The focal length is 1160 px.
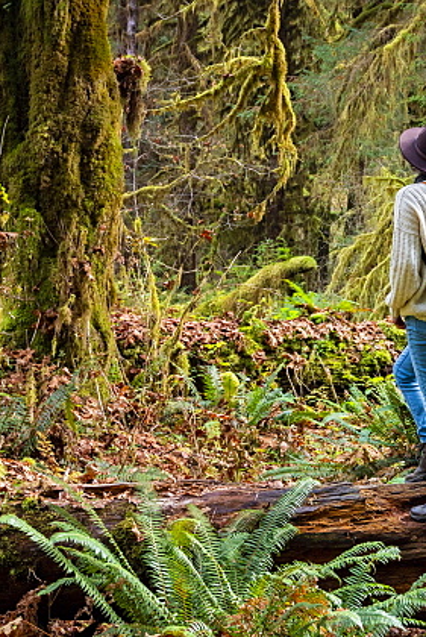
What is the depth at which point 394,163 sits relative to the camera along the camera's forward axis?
1368cm

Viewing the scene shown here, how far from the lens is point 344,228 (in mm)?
17390

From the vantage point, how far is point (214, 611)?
4698 mm

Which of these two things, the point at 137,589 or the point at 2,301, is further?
the point at 2,301

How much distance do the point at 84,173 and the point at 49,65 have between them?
2.57 ft

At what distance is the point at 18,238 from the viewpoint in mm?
7783

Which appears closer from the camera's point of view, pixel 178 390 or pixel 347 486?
pixel 347 486

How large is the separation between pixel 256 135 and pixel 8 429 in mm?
5730

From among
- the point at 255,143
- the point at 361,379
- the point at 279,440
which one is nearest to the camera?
the point at 279,440

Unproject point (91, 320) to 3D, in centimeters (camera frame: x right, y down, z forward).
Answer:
(-82, 1, 802)

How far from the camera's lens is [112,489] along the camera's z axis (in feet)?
18.3

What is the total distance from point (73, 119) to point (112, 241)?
90 centimetres

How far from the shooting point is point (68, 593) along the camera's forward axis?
5318mm

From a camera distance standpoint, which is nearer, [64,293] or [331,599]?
[331,599]

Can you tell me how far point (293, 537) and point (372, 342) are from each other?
4480mm

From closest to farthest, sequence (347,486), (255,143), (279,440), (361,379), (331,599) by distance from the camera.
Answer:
1. (331,599)
2. (347,486)
3. (279,440)
4. (361,379)
5. (255,143)

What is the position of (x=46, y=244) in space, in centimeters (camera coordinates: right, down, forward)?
(-113, -50, 794)

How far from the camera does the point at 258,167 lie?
1584 centimetres

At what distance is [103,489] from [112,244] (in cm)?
295

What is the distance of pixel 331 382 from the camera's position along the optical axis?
866 cm

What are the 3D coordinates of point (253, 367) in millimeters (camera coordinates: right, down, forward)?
(327, 380, 9319)

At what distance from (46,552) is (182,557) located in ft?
2.58

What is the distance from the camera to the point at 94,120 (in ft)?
26.5
